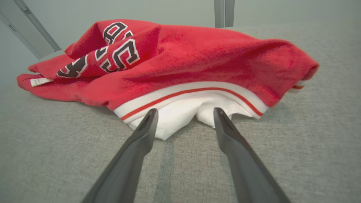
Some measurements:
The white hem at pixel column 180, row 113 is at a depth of 12 cm.
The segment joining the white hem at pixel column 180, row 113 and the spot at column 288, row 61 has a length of 9 cm.
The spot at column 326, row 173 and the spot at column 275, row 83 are 7 cm apart.
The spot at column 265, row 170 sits 6 cm from the camera.
